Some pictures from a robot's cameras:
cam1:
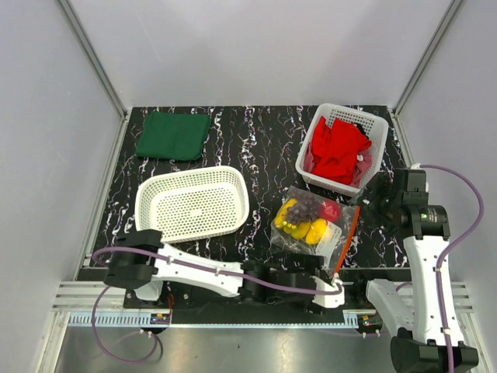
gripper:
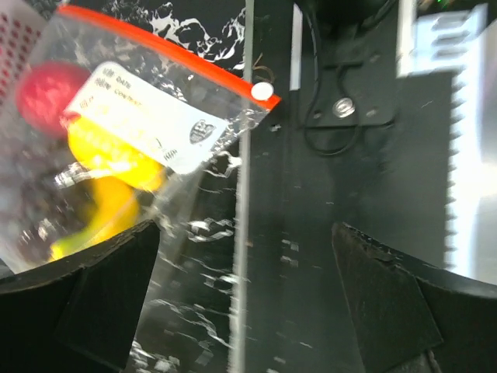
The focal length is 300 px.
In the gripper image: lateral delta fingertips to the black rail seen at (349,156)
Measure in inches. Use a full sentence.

Compared with the fingertips, the black rail seen at (349,156) sits off to the side by 3.0 inches to the right.

